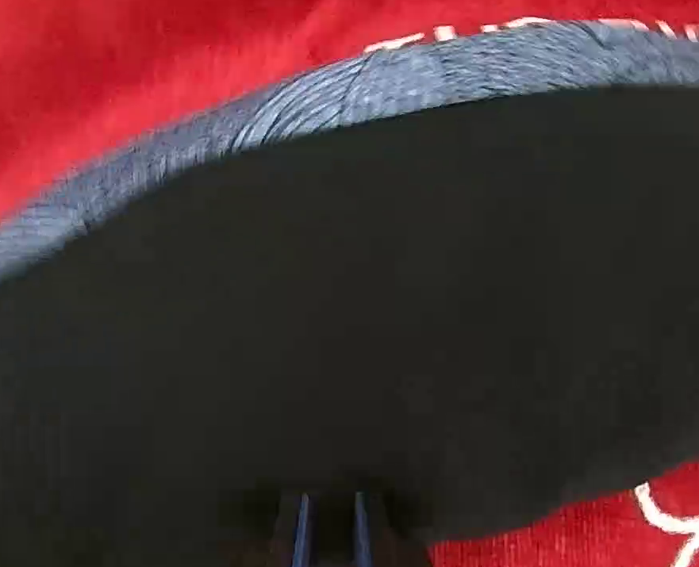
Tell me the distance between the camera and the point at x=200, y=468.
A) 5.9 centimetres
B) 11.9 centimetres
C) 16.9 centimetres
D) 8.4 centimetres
B
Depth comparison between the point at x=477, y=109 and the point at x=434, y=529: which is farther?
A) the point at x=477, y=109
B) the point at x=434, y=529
A
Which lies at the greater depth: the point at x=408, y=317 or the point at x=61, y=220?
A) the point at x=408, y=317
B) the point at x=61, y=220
B
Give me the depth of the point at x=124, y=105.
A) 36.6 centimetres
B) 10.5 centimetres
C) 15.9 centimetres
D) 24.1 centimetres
D
